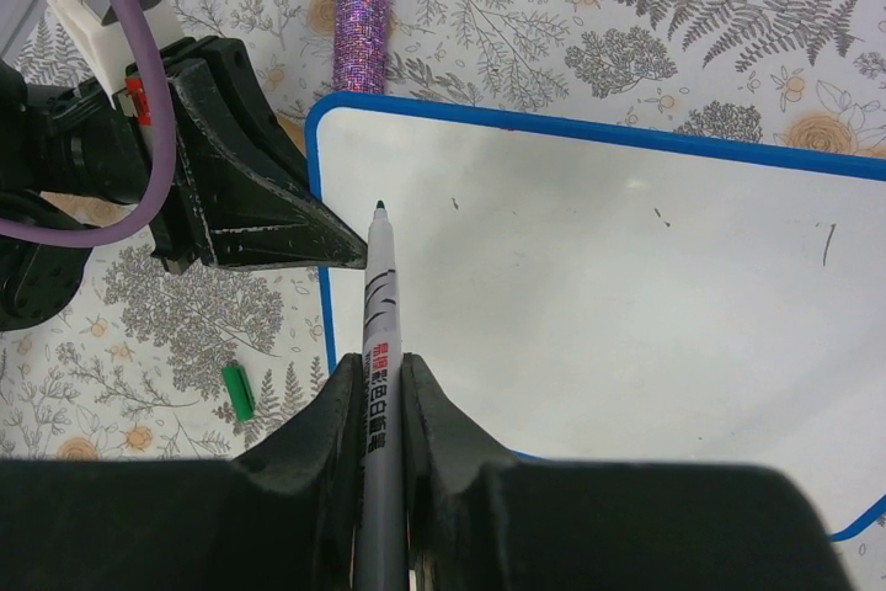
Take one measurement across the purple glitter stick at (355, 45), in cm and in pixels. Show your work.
True span: about 3.6 cm
Opposite edges: (335, 45), (386, 46)
Span in the image = sqrt((386 - 335)^2 + (46 - 45)^2) = 51 px
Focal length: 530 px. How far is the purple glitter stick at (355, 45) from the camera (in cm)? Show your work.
Depth = focal length * true span / span in the image = 530 * 3.6 / 51 = 37.4 cm
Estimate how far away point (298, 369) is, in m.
0.39
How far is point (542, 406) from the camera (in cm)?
31.6
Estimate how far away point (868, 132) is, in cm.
34.4
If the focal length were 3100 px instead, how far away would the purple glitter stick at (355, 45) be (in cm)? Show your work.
Depth = focal length * true span / span in the image = 3100 * 3.6 / 51 = 218.8 cm
